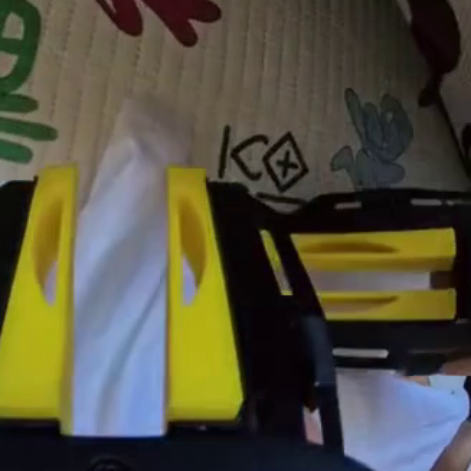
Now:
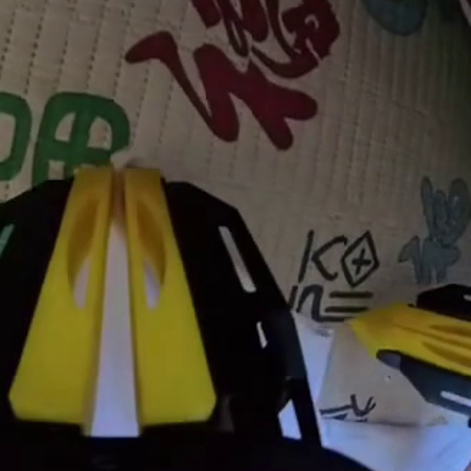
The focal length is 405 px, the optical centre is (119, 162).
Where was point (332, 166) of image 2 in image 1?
[241, 66]
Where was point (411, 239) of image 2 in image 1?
[342, 148]
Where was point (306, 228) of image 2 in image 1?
[220, 123]
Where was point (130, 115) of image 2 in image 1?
[41, 12]
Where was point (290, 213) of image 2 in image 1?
[202, 107]
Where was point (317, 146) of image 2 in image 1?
[225, 47]
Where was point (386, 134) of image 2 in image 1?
[299, 43]
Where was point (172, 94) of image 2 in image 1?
out of view
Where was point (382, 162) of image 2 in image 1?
[297, 68]
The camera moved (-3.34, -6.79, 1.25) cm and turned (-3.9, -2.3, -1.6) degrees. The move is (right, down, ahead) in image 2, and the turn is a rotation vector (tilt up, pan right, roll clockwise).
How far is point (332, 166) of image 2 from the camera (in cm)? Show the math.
Match in image 1: (241, 66)
Lens distortion: too large to triangulate
Estimated depth ≈ 19.7 cm
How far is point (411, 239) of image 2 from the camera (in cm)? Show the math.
Match in image 1: (342, 148)
Lens distortion: too large to triangulate
Estimated depth ≈ 21.4 cm
